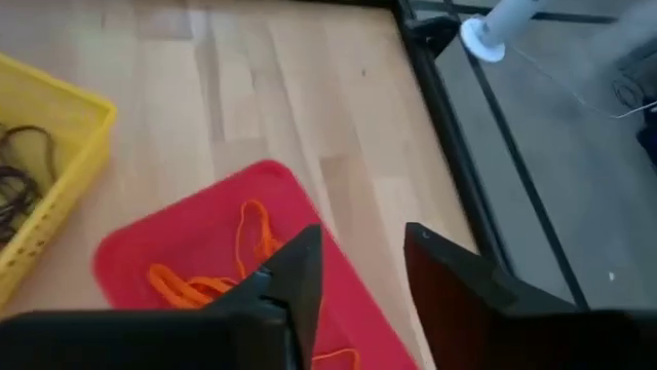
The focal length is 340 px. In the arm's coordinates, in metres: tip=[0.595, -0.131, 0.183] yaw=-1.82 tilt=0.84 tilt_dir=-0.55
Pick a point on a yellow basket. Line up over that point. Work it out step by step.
Yellow basket: pixel (44, 103)
Where the gripper would land: (271, 298)
Error right in the image ~ -0.173 m
Error up in the image ~ 0.118 m
Image right, in the arm's axes = (cos(yaw), sin(yaw)) = (cos(-1.82), sin(-1.82)) = (-0.247, -0.969)
Image up, in the arm's axes = (-sin(yaw), cos(yaw)) = (0.969, -0.247)
Move = error right * image right + error up * image up = -0.173 * (-0.247, -0.969) + 0.118 * (0.969, -0.247) = (0.157, 0.138) m
Goal = tip + move = (0.595, -0.131) + (0.157, 0.138) = (0.752, 0.007) m
Distance to move = sqrt(0.157**2 + 0.138**2) = 0.209 m
Lined up to begin with (within 0.02 m)? 0.209 >= 0.02, so no
